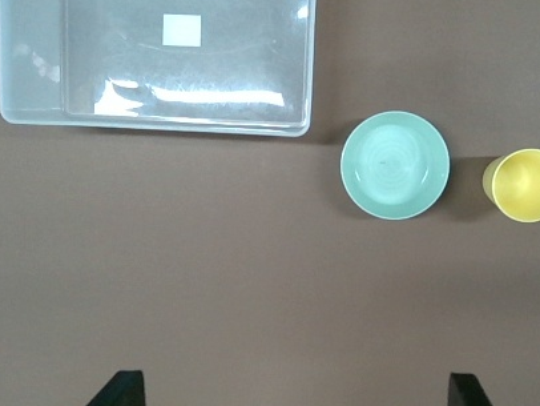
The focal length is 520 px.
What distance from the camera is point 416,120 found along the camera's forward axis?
555 mm

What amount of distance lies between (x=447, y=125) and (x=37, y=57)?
0.47m

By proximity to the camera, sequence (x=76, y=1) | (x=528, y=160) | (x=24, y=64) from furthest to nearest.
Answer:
(x=76, y=1) > (x=24, y=64) > (x=528, y=160)

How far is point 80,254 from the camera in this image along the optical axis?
0.67 metres

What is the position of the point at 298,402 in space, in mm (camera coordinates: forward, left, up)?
(646, -37, -252)

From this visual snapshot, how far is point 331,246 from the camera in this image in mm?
620

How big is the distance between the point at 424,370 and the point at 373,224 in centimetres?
19.4

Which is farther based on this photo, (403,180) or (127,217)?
(127,217)

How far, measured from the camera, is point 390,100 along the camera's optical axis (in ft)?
1.94

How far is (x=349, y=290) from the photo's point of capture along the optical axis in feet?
2.04

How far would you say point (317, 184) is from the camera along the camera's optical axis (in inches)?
24.22

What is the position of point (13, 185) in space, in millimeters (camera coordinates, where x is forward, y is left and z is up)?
(671, 313, 21)

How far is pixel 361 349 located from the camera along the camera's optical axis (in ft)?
2.06

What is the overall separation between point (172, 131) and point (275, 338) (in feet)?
0.93

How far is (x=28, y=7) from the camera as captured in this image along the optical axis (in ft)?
1.93

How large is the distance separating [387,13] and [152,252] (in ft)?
1.31

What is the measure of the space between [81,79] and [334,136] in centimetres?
31.0

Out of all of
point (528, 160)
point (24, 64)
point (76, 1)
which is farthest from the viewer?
point (76, 1)

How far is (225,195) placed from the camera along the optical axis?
63.2 centimetres

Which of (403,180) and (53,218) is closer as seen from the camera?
(403,180)

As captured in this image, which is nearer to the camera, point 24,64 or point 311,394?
point 24,64

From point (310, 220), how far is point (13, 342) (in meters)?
0.41

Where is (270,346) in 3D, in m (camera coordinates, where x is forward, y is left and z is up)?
(0.644, -0.002, -0.179)
